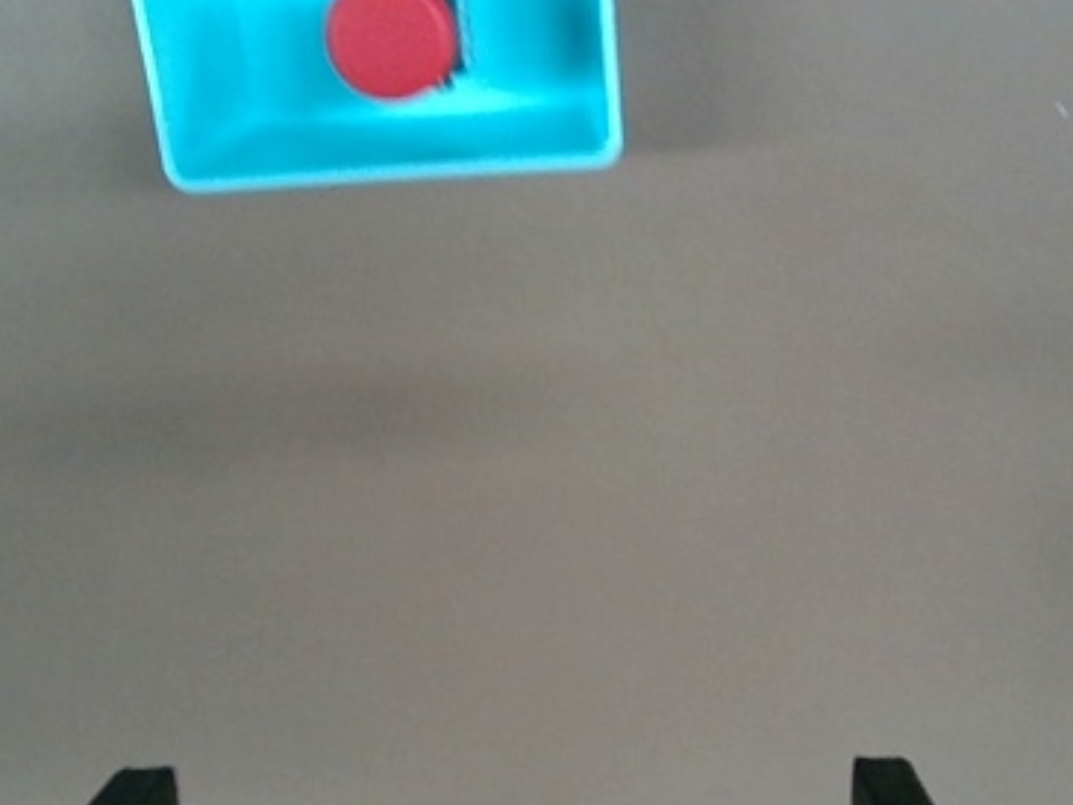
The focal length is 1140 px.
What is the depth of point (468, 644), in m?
0.494
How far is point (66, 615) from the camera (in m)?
0.491
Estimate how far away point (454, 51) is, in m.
0.336
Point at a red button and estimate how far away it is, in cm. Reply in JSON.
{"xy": [389, 36], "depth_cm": 33.1}
